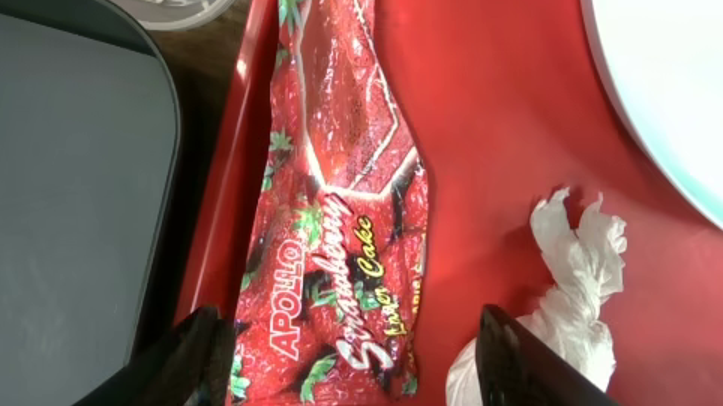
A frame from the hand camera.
The distance from the fingertips to the red tray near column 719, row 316 is 130mm.
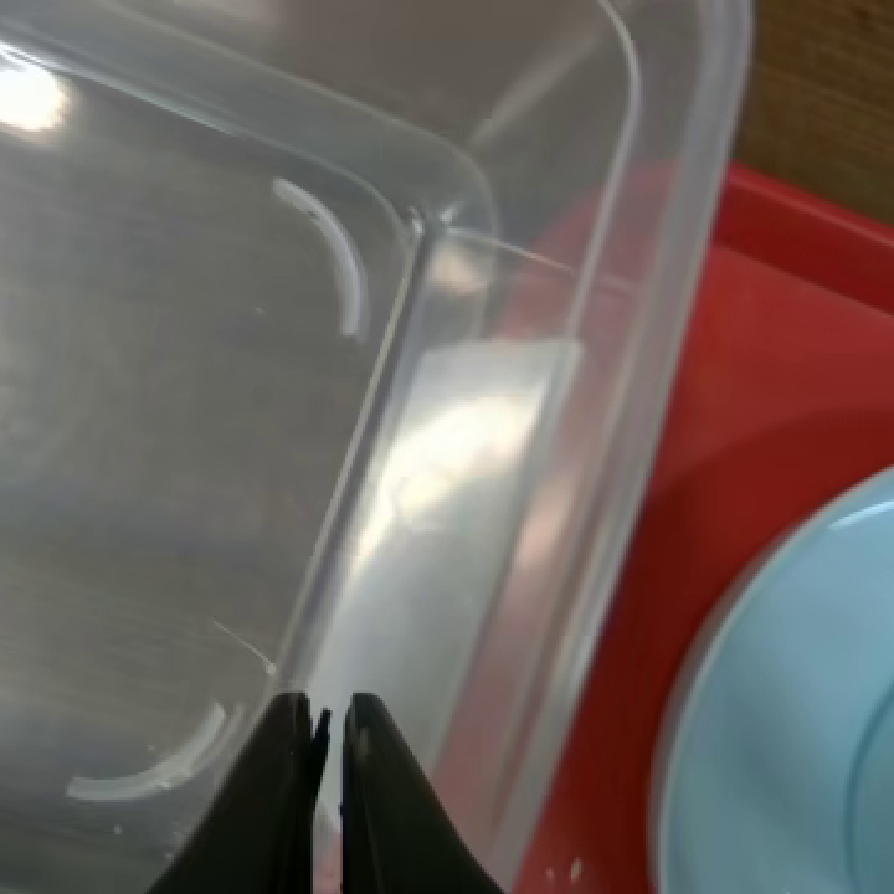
The distance from the fingertips to the red tray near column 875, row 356 is 192mm.
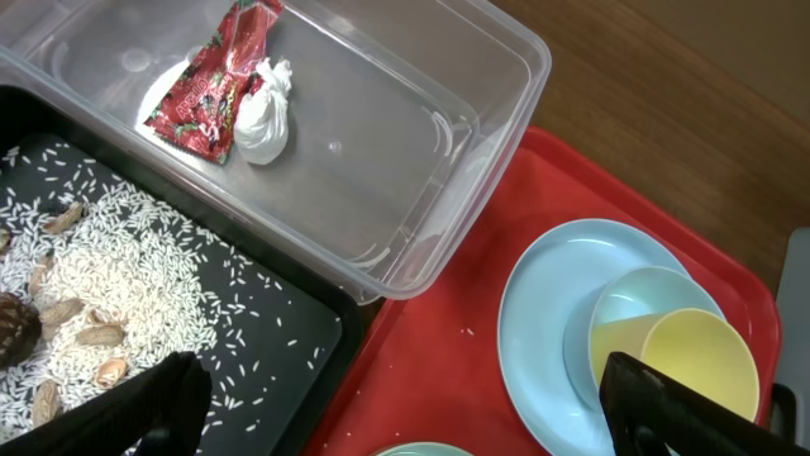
The distance from the fingertips to the blue plate near column 591, row 248 is 282mm.
